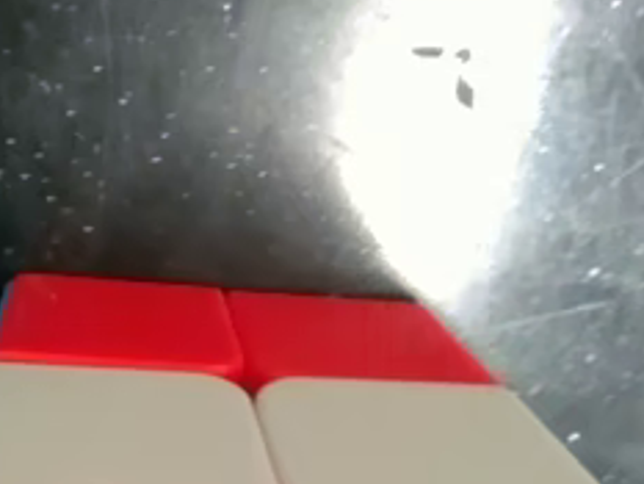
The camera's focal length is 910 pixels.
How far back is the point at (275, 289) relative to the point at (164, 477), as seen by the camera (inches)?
1.6 inches
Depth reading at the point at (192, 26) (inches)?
3.9 inches
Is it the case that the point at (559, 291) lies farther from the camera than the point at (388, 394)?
Yes
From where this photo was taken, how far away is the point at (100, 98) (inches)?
3.9 inches
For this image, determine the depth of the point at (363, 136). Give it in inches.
4.2 inches
